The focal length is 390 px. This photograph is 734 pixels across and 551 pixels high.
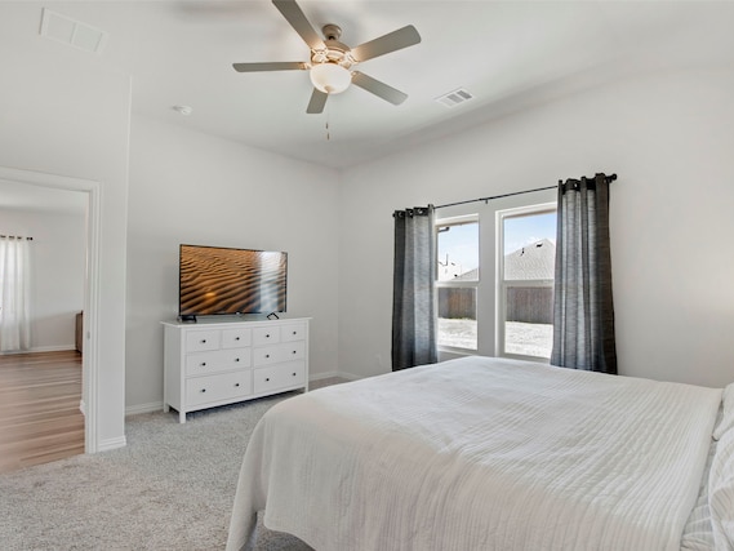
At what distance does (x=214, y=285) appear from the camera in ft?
12.7

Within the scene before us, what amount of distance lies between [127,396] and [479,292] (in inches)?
135

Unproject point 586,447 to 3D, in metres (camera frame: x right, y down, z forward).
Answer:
(0.72, 0.56, 1.30)

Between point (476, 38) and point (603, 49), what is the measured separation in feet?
2.80

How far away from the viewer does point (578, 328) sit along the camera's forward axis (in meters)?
3.04

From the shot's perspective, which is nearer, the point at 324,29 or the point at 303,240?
the point at 324,29

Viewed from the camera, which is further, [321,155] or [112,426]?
[321,155]

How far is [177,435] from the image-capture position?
3.09m

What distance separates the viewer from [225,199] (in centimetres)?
422

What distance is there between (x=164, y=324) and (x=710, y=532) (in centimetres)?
393

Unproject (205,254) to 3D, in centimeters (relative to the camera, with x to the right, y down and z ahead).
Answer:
(-160, -20, 384)

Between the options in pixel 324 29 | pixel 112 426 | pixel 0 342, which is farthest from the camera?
pixel 0 342

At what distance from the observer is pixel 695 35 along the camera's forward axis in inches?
94.0

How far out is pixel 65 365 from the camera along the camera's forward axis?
18.6 feet

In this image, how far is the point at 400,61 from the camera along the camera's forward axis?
2.70 metres

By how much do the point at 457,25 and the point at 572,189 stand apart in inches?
62.0

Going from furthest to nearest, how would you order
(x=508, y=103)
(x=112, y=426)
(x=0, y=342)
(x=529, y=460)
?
(x=0, y=342)
(x=508, y=103)
(x=112, y=426)
(x=529, y=460)

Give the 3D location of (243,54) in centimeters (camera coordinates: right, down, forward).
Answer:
(-84, -149, 263)

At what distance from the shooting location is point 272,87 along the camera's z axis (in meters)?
3.06

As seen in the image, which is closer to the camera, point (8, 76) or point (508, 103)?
point (8, 76)

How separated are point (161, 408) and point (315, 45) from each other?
342 cm

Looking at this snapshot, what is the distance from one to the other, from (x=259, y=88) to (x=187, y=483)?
2842 millimetres

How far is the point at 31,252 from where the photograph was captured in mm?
6714
